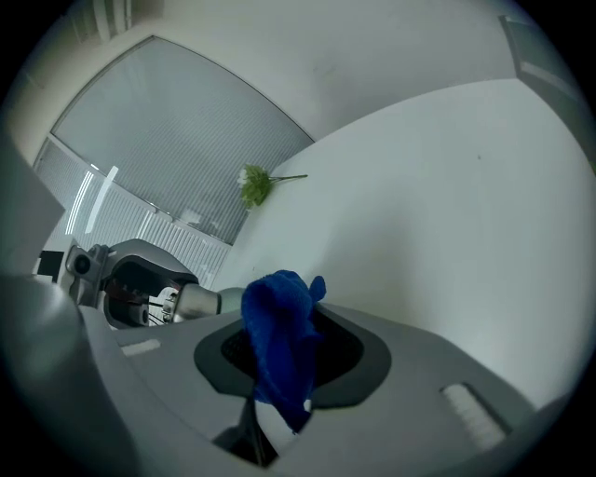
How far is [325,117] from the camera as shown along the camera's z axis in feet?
2.92

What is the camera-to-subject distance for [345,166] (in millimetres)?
224

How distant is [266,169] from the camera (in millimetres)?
868

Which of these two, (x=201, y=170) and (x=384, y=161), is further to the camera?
(x=201, y=170)

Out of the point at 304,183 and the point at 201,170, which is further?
the point at 201,170

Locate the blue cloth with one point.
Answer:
[278, 340]

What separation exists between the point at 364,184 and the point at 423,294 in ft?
0.48

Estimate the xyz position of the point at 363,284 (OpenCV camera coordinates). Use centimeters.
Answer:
(6.3, 4.6, 12.1)

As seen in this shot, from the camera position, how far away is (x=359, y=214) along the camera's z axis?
16.0cm

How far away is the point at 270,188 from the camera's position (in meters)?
0.50

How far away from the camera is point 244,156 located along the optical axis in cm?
77.9

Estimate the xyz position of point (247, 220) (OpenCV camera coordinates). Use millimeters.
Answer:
(-200, -61, 549)

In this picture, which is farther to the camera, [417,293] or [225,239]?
[225,239]

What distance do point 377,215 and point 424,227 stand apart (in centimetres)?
5.0

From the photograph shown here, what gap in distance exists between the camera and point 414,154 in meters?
0.13

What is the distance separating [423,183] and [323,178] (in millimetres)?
175

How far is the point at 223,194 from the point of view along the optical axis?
2.436ft

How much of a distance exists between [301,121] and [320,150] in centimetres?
91.7
